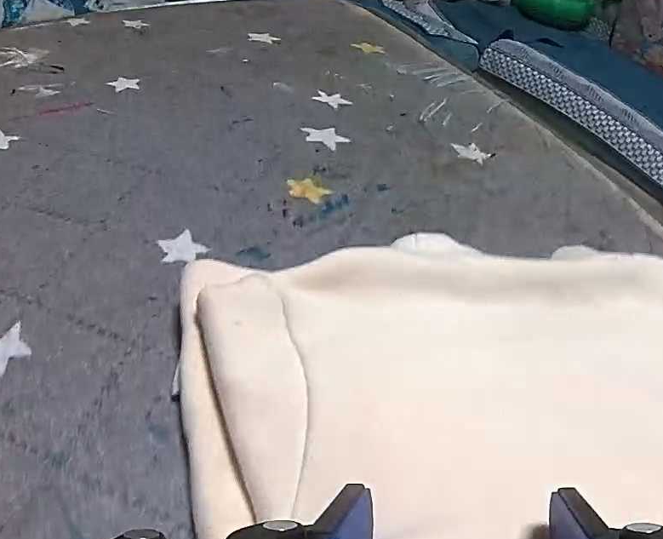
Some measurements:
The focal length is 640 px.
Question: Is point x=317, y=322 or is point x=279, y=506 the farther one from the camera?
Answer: Point x=317, y=322.

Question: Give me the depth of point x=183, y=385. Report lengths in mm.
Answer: 200 millimetres.

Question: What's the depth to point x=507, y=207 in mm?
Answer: 328 millimetres.

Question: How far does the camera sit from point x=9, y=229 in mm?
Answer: 263 millimetres.

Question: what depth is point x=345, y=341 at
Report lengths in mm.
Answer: 204 millimetres.

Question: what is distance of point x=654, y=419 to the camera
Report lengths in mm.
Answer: 194 millimetres.

